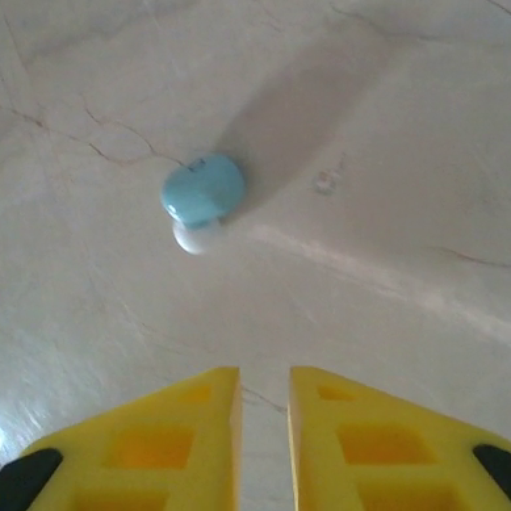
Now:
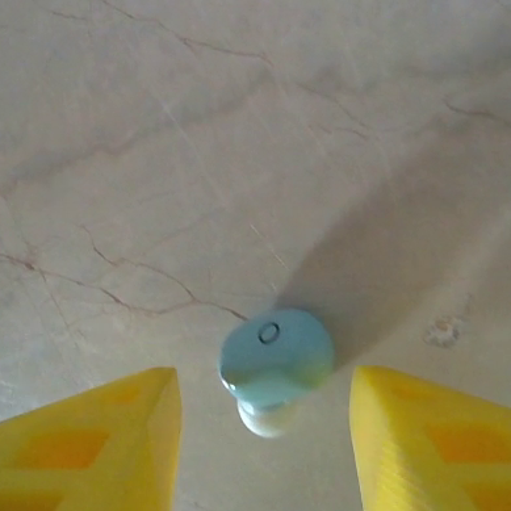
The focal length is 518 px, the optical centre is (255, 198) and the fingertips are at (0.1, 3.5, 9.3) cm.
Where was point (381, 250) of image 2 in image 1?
[284, 116]
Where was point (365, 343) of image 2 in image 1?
[270, 191]
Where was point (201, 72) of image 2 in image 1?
out of view
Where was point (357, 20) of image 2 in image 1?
out of view
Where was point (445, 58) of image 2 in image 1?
out of view
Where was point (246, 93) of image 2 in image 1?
out of view
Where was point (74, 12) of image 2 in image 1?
out of view
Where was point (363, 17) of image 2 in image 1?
out of view
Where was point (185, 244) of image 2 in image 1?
[151, 109]
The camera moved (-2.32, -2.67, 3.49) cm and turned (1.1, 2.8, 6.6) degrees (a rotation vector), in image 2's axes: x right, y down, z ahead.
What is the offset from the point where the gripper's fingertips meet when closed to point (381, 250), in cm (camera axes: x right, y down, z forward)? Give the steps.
Match in image 1: (284, 116)
Lens distortion: small
Without the rotation = (284, 116) rotated by (-1.1, -2.8, -6.6) degrees = (250, 125)
Shift in x = 250 - 381 = -131 px
Pixels from centre = 250 - 255 = -5 px
Depth = (focal length · move right - pixels from centre · move ahead) / shift = (518 · (-2.32) - (-5) · 3.49) / (-131) = (-1201.76 - (-17.45)) / (-131) = -1184.31 / (-131) = 9.0 cm
Right of the camera = (x - centre x) · depth / focal length = (381 - 255) · 9.0 / 518 = 2.2 cm
Down from the camera = (y - centre y) · depth / focal length = (250 - 198) · 9.0 / 518 = 0.9 cm
Offset = (right, down, depth) - fingertips = (2.2, 0.9, 9.0) - (0.1, 3.5, 9.3) = (2.1, -2.6, -0.3) cm
If I closed now, would that point be between the fingertips? no
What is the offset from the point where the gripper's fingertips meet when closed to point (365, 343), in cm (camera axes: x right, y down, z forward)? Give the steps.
Match in image 1: (270, 191)
Lens distortion: small
Without the rotation = (270, 191) rotated by (-1.1, -2.8, -6.6) degrees = (244, 201)
Shift in y = 201 - 343 = -142 px
Pixels from centre = 201 - 198 = 3 px
Depth = (focal length · move down - pixels from centre · move ahead) / shift = (518 · (-2.67) - 3 · 3.49) / (-142) = (-1383.06 - 10.47) / (-142) = -1393.53 / (-142) = 9.8 cm
Right of the camera = (x - centre x) · depth / focal length = (365 - 255) · 9.8 / 518 = 2.1 cm
Down from the camera = (y - centre y) · depth / focal length = (343 - 198) · 9.8 / 518 = 2.7 cm
Offset = (right, down, depth) - fingertips = (2.1, 2.7, 9.8) - (0.1, 3.5, 9.3) = (2.0, -0.8, 0.5) cm
If I closed now, would that point be between the fingertips? maybe
